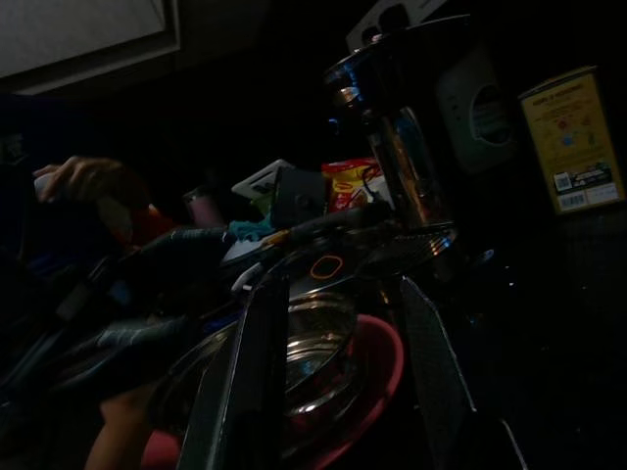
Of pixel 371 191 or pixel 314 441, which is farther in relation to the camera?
pixel 371 191

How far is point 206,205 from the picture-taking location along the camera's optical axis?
1102 millimetres

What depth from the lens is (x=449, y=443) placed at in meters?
0.067

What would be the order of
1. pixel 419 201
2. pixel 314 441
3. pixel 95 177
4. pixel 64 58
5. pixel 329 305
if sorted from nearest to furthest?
pixel 314 441
pixel 329 305
pixel 419 201
pixel 95 177
pixel 64 58

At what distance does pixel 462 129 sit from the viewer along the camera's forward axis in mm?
390

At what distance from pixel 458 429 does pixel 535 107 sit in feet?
1.280

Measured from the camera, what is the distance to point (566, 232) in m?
0.384

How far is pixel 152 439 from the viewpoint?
27.2cm

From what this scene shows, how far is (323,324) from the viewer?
303mm

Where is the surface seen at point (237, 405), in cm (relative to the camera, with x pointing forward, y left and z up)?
(6.5, 1.2, -2.9)

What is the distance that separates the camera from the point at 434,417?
7.5 cm

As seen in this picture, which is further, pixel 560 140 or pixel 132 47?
pixel 132 47

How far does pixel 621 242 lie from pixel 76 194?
0.683 m

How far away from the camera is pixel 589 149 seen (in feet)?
1.173

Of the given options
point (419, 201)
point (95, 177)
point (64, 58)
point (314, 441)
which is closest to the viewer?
point (314, 441)

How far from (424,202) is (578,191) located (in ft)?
0.471

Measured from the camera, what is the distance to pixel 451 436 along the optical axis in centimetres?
6.7

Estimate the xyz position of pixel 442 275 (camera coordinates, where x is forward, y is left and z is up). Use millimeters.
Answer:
(386, -126, -44)

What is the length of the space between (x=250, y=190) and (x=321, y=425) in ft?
3.085

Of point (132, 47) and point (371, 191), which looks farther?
point (132, 47)

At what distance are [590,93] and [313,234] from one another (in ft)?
1.395

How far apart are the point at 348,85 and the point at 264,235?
665 millimetres

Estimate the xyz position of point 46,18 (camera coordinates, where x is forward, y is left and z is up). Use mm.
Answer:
(822, 553, 441)
